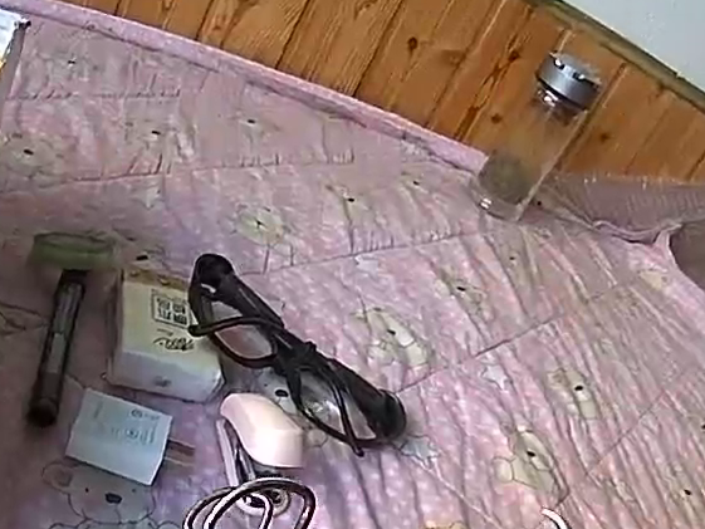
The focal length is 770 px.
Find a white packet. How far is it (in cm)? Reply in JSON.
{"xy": [163, 338], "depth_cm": 38.7}
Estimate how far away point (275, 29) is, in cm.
76.0
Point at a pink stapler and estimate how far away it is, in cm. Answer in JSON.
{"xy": [265, 426], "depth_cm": 34.9}
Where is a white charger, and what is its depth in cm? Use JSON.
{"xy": [120, 434], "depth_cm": 33.6}
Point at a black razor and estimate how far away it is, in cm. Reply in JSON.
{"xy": [58, 324], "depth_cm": 38.2}
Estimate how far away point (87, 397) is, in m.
0.344
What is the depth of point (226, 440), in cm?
38.6
